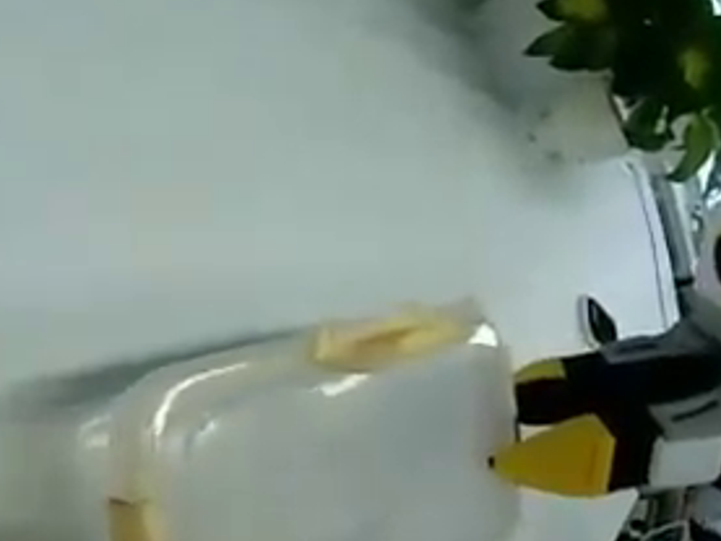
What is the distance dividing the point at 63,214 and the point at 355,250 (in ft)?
0.496

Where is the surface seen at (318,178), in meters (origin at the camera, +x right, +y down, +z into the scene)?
(-0.020, -0.046, 0.275)

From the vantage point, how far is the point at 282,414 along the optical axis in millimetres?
161

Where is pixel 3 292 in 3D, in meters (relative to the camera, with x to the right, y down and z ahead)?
(-0.110, 0.005, 0.145)

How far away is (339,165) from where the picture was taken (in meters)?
0.291

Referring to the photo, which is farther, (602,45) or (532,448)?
(602,45)

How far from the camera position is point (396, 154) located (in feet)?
1.113

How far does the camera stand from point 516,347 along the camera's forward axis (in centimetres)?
41.1

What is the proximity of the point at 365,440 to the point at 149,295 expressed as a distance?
9.2 cm

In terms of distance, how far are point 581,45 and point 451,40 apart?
0.404ft

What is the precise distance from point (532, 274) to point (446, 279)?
0.156 m

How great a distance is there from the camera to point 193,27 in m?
0.238

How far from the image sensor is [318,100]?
294 mm

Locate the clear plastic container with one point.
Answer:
(305, 477)

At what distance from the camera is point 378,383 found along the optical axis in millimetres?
180

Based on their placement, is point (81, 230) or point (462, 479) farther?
point (462, 479)

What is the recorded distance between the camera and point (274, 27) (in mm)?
285

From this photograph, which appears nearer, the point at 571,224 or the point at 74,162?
the point at 74,162
